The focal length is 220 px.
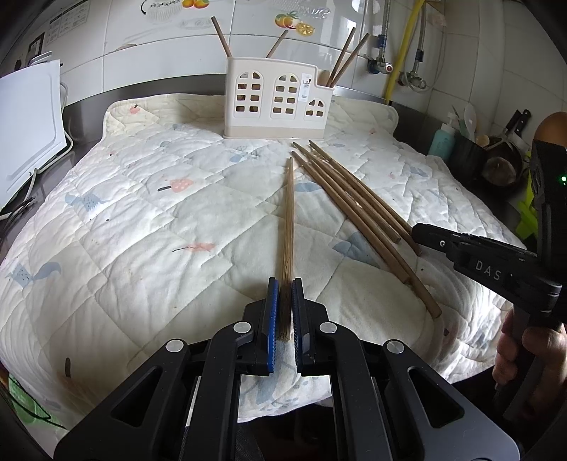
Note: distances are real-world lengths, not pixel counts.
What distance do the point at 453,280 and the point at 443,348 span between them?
0.226ft

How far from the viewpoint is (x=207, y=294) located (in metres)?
0.12

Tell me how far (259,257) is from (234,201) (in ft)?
0.23

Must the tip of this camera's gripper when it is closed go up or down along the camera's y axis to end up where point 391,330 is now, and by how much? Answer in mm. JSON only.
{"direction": "down", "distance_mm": 27}

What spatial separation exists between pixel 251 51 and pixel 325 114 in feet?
0.82

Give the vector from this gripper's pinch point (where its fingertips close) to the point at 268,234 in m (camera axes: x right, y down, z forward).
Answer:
(-0.014, -0.031, 0.037)

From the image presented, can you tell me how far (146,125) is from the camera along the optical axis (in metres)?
0.38

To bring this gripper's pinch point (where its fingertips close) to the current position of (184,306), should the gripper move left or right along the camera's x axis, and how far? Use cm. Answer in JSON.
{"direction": "left", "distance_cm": 5.8}

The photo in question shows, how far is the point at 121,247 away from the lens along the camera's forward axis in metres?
0.13

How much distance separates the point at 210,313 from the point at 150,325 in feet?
0.12

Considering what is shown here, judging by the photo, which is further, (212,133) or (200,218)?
(212,133)

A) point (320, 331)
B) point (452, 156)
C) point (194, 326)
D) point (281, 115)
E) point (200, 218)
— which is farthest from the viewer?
point (452, 156)

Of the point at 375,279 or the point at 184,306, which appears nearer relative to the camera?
the point at 184,306

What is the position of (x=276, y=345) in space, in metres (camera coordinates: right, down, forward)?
(-0.005, 0.060, 0.103)

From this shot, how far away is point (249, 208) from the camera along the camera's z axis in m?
0.19

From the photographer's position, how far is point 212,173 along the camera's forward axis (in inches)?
9.09

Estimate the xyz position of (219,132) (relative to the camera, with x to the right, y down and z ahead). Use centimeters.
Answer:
(-12.1, -17.8, 36.0)

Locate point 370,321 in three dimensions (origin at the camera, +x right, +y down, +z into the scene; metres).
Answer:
(0.051, 0.056, 0.117)

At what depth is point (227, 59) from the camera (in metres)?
0.26

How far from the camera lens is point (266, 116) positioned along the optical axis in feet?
1.08

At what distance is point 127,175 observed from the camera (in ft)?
0.70

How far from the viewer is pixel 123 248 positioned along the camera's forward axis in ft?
0.43

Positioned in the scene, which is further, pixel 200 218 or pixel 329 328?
pixel 200 218

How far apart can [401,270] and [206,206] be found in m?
0.17

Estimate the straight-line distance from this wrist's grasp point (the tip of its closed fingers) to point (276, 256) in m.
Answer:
0.03

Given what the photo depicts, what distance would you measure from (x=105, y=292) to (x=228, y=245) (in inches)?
3.81

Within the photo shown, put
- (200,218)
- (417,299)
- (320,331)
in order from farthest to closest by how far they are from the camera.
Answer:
(200,218) → (417,299) → (320,331)
